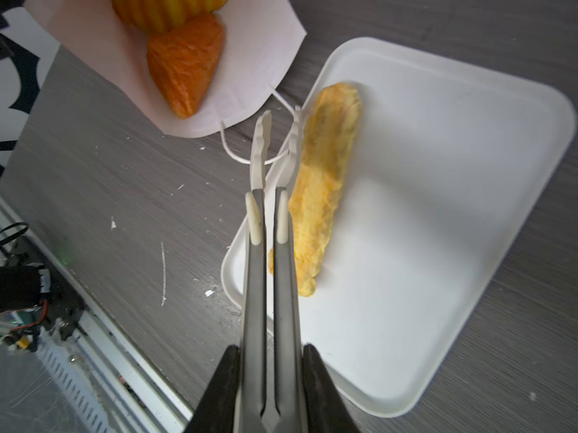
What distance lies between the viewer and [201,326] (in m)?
0.289

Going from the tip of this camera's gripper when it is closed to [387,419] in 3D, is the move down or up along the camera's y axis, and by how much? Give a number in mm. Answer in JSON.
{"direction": "down", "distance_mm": 125}

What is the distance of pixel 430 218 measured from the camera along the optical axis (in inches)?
9.45

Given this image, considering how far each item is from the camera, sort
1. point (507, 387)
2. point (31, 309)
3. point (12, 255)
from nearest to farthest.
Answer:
point (507, 387)
point (31, 309)
point (12, 255)

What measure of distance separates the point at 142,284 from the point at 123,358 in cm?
9.6

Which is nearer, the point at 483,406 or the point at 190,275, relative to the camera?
the point at 483,406

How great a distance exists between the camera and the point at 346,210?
0.261 metres

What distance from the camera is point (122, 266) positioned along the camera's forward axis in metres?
0.333

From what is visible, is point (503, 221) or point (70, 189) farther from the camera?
point (70, 189)

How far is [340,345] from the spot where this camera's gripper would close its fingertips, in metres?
0.177

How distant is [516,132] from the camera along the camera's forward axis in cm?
23.3

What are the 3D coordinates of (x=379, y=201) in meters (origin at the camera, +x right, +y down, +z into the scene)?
(0.090, -0.014, 0.254)

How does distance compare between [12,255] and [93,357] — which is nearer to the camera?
[93,357]

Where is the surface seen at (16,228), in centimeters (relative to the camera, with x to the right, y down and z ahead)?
(-49.4, 2.1, 40.2)

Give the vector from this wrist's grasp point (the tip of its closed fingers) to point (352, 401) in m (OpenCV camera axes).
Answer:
(0.066, 0.108, 0.133)

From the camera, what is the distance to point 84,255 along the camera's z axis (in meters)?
0.355

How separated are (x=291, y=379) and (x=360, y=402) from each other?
0.201 metres

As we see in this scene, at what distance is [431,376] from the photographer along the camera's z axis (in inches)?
8.90

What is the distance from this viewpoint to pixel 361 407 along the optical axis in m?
0.224

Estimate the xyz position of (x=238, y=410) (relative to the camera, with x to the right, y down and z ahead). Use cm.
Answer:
(-1.3, 4.8, 6.3)

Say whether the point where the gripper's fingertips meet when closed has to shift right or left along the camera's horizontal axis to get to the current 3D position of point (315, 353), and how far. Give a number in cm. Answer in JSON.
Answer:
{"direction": "right", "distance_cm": 1.7}

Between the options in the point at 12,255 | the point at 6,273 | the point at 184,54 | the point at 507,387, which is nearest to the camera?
the point at 507,387

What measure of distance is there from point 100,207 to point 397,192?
0.416 m

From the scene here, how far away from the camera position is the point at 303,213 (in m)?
0.239

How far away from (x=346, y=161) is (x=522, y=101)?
0.524 ft

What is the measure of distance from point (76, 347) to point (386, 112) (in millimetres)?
502
